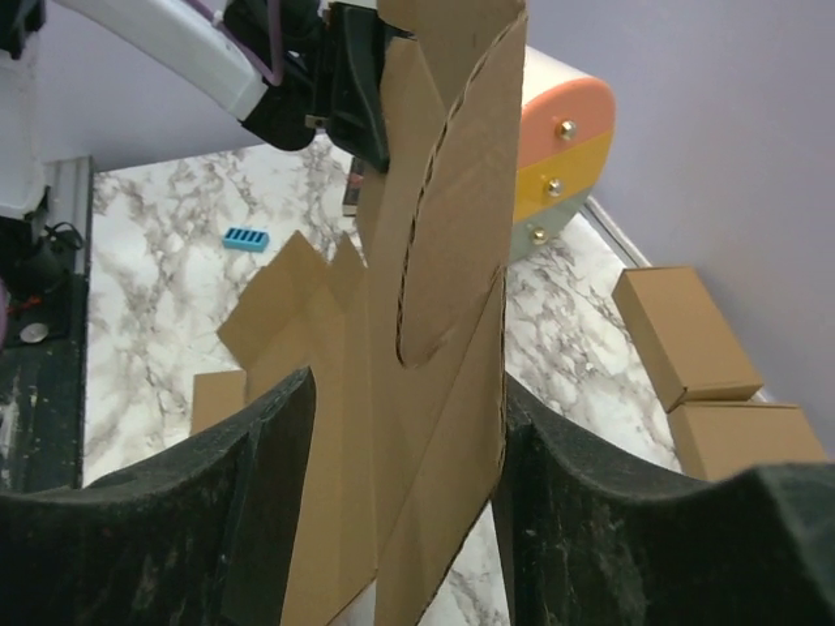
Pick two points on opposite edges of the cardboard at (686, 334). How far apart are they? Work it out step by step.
Actual size ≈ 10.5 cm
Edge pixels: (640, 356), (723, 317)
Size in the image = sqrt((723 - 640)^2 + (356 - 317)^2) = 92 px
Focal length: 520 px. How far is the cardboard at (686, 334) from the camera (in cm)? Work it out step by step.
Depth = focal length * actual size / size in the image = 520 * 10.5 / 92 = 59.3 cm
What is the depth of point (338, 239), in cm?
74.2
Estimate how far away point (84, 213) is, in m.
0.761
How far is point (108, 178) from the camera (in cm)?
81.9
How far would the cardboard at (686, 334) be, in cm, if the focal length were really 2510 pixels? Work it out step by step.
Depth = focal length * actual size / size in the image = 2510 * 10.5 / 92 = 286.5 cm
